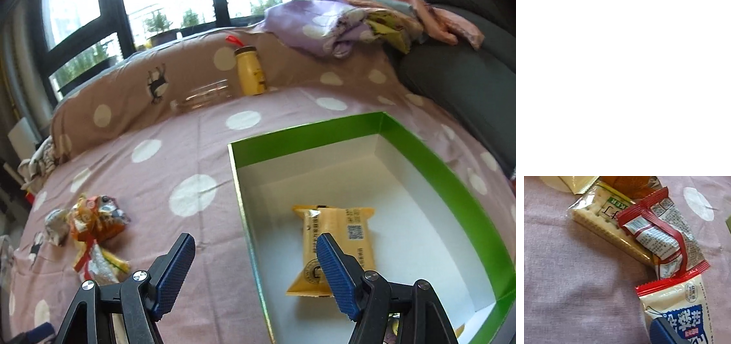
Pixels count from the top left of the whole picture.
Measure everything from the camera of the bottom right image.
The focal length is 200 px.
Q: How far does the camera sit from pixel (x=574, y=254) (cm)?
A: 14.9 cm
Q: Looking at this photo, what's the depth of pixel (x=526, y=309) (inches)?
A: 4.4 in
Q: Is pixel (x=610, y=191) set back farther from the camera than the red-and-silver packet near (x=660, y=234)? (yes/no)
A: yes
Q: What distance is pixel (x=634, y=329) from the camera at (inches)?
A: 5.6 in
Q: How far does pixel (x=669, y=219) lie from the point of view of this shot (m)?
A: 0.166 m
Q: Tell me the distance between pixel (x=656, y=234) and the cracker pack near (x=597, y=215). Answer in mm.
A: 52 mm
